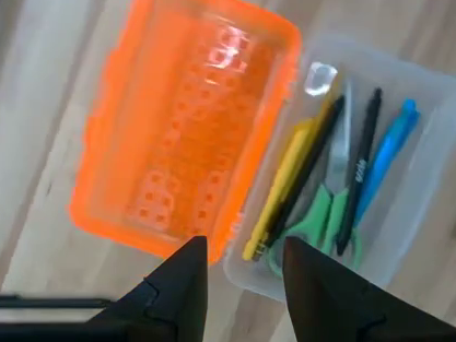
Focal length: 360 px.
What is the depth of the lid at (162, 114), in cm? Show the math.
Actual span ≈ 14.0 cm
Opposite edges: (101, 90), (263, 154)
Span in the image = √((263 - 101)² + (154 - 90)²) = 174 px
Depth = focal length · actual span / span in the image = 360 · 14.0 / 174 = 29.0 cm
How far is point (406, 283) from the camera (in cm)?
32.2
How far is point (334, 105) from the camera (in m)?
0.301
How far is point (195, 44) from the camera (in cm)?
30.6
